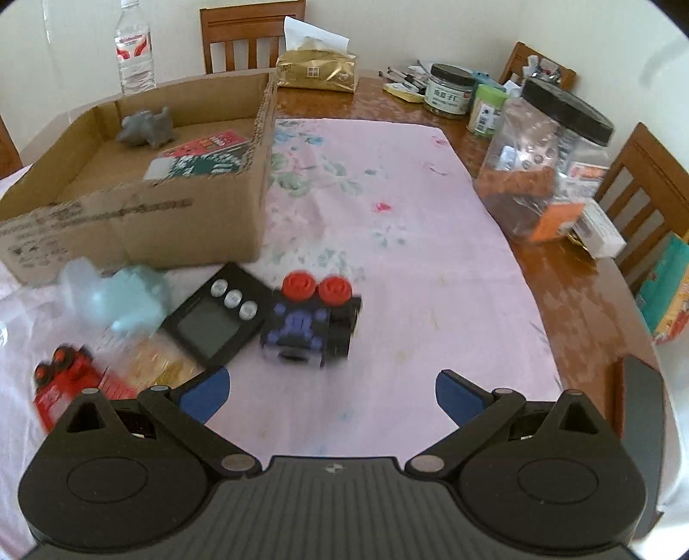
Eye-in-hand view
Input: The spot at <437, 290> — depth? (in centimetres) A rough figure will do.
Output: 22 centimetres
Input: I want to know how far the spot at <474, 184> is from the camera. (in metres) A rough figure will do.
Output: 0.30 metres
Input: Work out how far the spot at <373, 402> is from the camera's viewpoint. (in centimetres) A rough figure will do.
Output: 17 centimetres
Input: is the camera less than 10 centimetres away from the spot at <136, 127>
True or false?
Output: False
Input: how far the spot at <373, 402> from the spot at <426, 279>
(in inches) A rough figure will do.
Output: 4 inches
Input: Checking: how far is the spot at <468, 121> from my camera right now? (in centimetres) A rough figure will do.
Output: 42 centimetres
